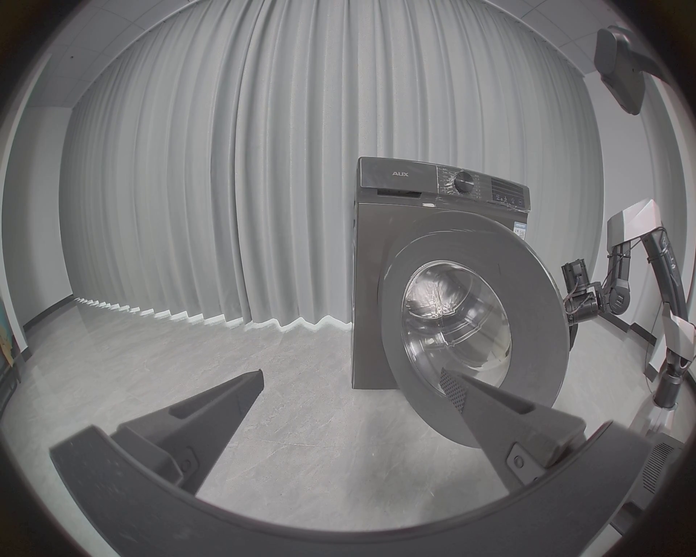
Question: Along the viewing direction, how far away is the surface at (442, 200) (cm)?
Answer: 47.2

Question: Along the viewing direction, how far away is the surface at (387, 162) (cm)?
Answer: 45.0

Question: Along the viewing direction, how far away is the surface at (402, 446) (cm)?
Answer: 49.0

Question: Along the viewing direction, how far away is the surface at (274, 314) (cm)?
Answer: 117.7

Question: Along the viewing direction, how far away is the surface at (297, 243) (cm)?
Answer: 104.7

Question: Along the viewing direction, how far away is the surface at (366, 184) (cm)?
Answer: 45.9

